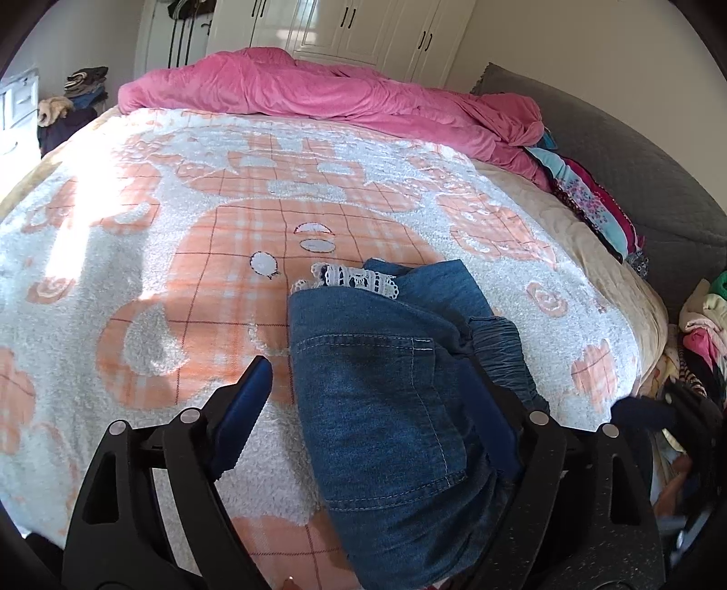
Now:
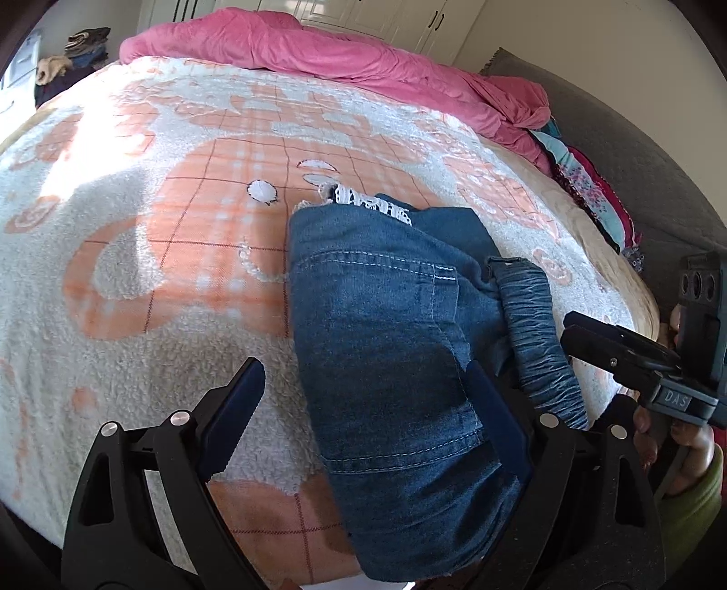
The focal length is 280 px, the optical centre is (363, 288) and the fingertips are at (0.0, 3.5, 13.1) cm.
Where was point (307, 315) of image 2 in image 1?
[306, 392]
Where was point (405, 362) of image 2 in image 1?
[384, 428]
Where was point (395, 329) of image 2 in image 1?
[377, 401]
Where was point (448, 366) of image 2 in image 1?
[423, 427]
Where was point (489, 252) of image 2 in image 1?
[475, 304]
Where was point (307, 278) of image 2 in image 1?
[305, 359]
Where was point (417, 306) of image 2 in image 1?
[399, 376]
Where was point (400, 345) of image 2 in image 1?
[380, 414]
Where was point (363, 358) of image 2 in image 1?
[350, 426]
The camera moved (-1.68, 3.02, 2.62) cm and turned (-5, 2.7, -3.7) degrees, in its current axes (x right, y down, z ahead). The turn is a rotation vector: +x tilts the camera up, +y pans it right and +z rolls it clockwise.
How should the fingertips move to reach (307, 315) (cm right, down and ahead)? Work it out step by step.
In image 1: (306, 392)
Lens distortion: too large to triangulate
Estimated depth ≈ 12.3 cm
Right of the camera = (x - centre x) · depth / focal length = (307 - 363) · 12.3 / 280 = -2.5 cm
Down from the camera = (y - centre y) · depth / focal length = (315 - 288) · 12.3 / 280 = 1.2 cm
Offset = (right, down, depth) - fingertips = (-2.5, 1.2, 12.3) - (0.0, 3.5, 13.1) = (-2.5, -2.3, -0.8) cm
Is that point where the fingertips would close? no
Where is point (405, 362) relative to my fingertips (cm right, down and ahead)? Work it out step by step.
In image 1: (384, 428)
Lens distortion: small
Corrected for the turn = (384, 428) rotated by (5, -2.7, 3.7) degrees = (362, 399)
Shift in x = 362 - 405 = -43 px
Pixels from centre = 362 - 363 = -1 px
Depth = (focal length · move right - pixels from centre · move ahead) / shift = (280 · (-1.68) - (-1) · 2.62) / (-43) = (-470.4 - (-2.62)) / (-43) = -467.78 / (-43) = 10.9 cm
Right of the camera = (x - centre x) · depth / focal length = (405 - 363) · 10.9 / 280 = 1.6 cm
Down from the camera = (y - centre y) · depth / focal length = (362 - 288) · 10.9 / 280 = 2.9 cm
Offset = (right, down, depth) - fingertips = (1.6, 2.9, 10.9) - (0.0, 3.5, 13.1) = (1.6, -0.6, -2.2) cm
Is that point where the fingertips would close? maybe
